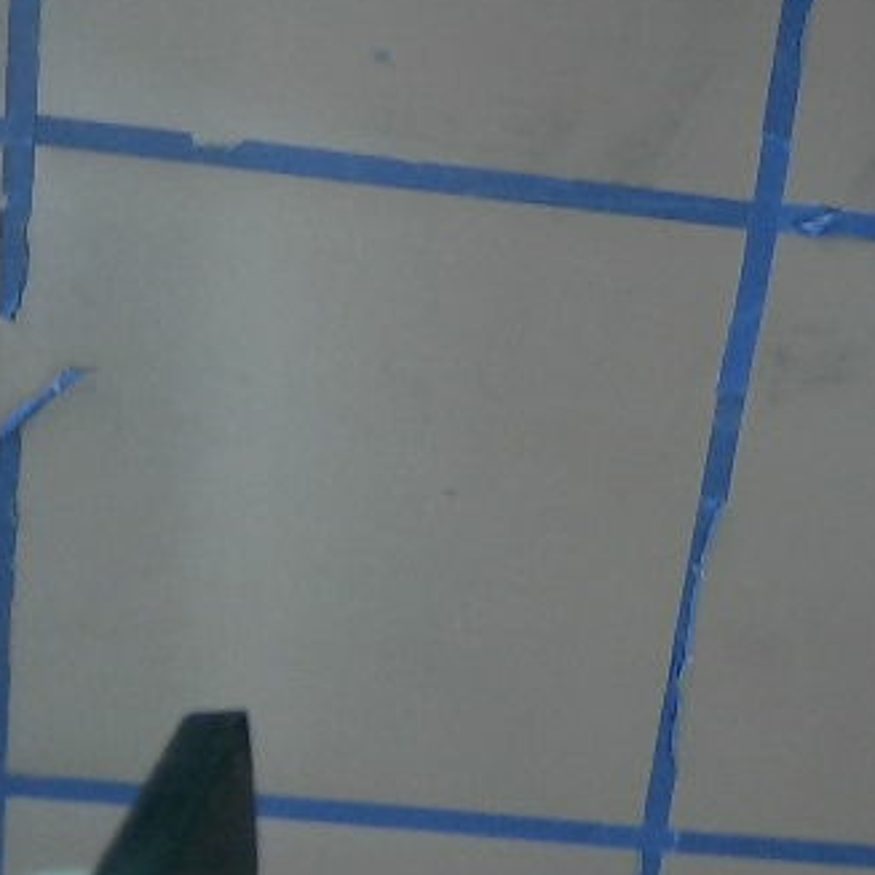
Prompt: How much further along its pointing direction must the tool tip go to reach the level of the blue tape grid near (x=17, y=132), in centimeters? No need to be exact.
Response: 24cm

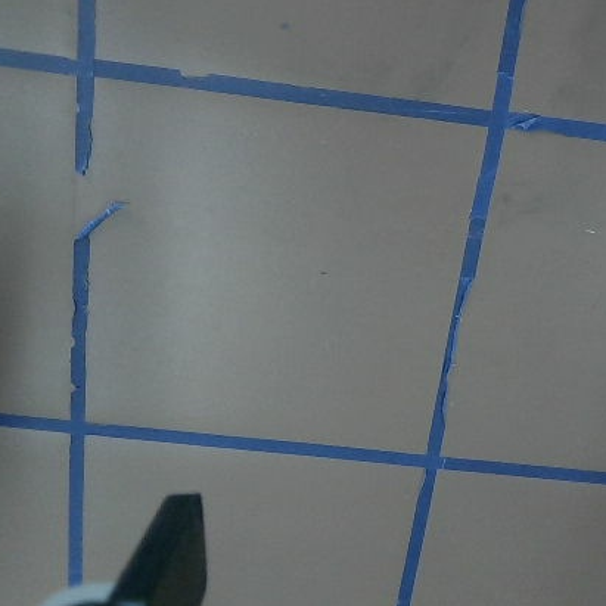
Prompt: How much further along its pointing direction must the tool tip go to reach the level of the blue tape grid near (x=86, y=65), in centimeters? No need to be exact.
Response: 25cm

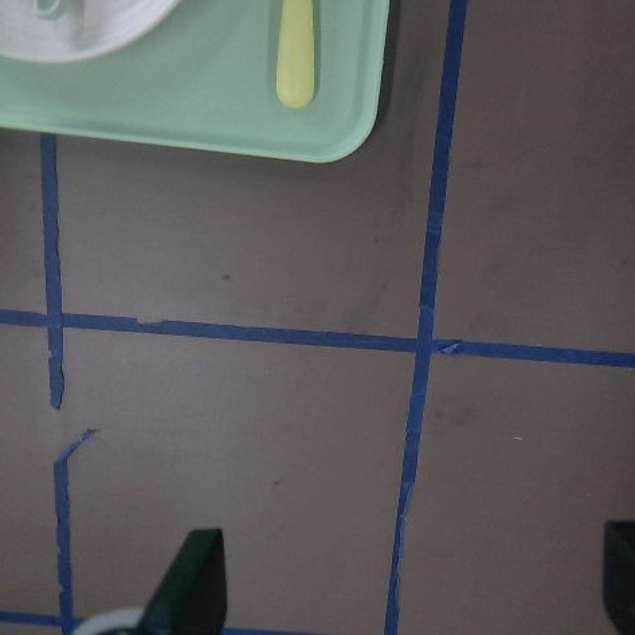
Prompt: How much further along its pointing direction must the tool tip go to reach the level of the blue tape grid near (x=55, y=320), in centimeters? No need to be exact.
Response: 25cm

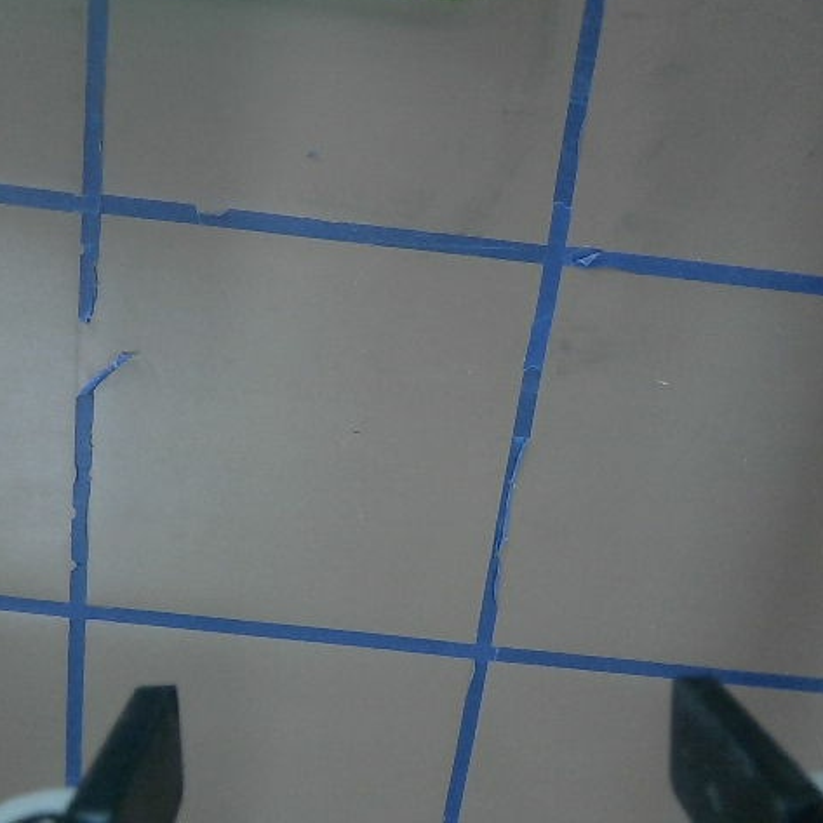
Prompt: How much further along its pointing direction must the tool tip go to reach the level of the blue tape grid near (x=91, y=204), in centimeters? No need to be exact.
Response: 27cm

